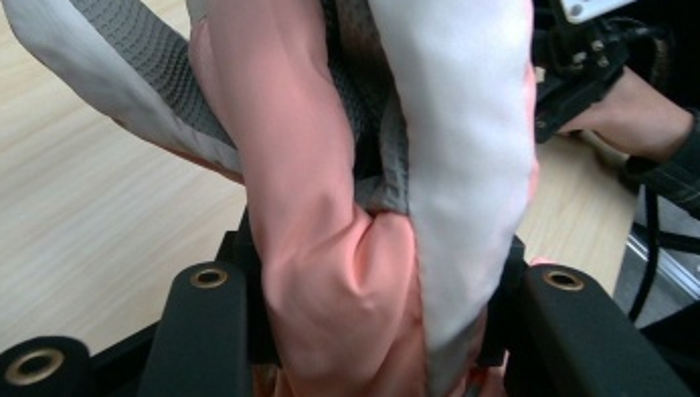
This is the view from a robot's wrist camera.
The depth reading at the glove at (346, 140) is 7.3 cm.
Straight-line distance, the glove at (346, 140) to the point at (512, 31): 2.9 cm.
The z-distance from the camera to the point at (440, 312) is 7.5 cm.
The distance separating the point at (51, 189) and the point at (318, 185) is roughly 22.1 cm.
